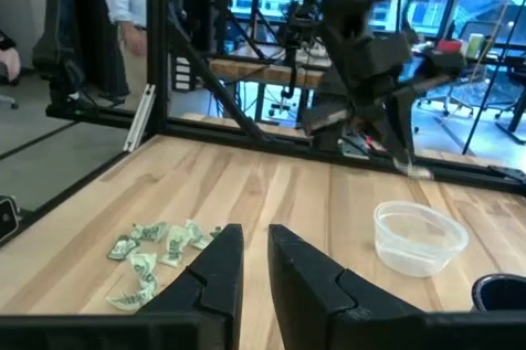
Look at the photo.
what's the in-plane offset to the black mug from the tool tip's line
I need it in centimetres. Leave out the unit. Positive means right and up.

21.4, -13.0

how far ahead along the gripper direction is the black mug
I need it in centimetres. Leave out the unit.

14.7

